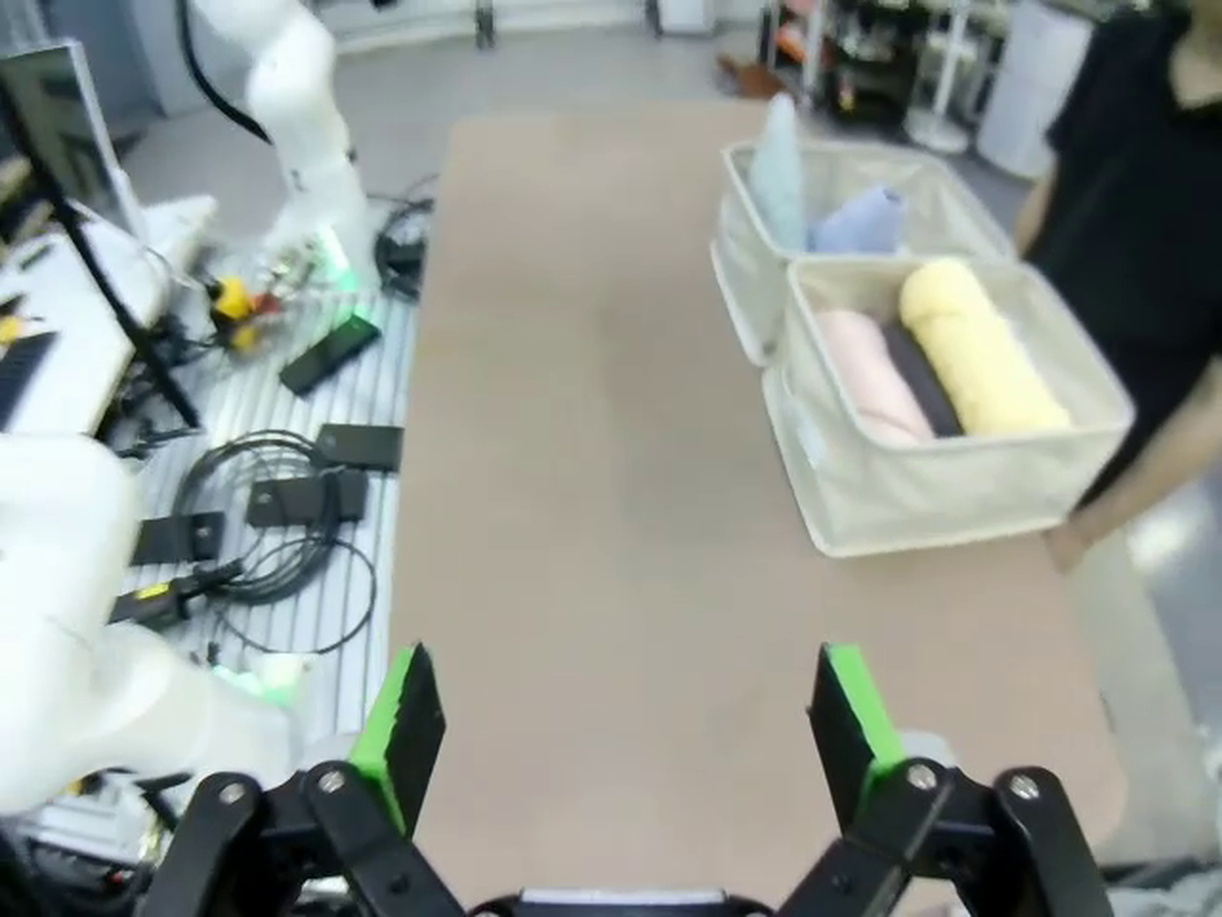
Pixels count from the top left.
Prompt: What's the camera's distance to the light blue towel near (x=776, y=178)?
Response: Roughly 66.3 centimetres from the viewpoint.

